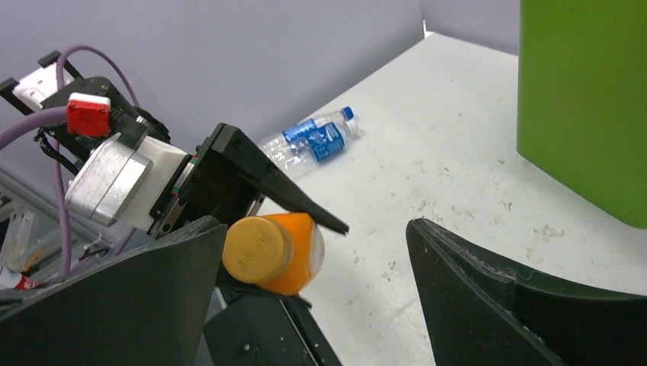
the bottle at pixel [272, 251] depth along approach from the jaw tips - 0.9 centimeters.
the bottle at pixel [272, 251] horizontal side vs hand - Left.
